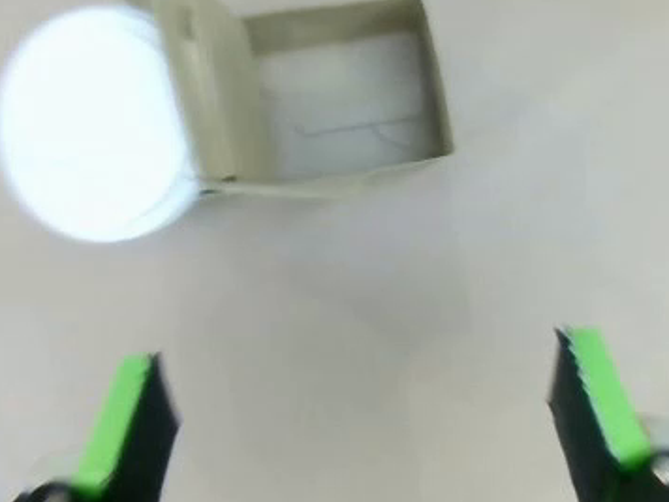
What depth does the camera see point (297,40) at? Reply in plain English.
Point (297,40) is at a depth of 38.8 cm.
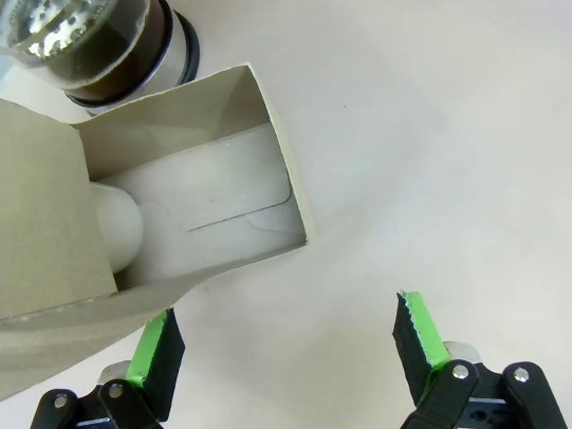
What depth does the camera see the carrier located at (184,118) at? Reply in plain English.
The carrier located at (184,118) is at a depth of 20.4 cm.
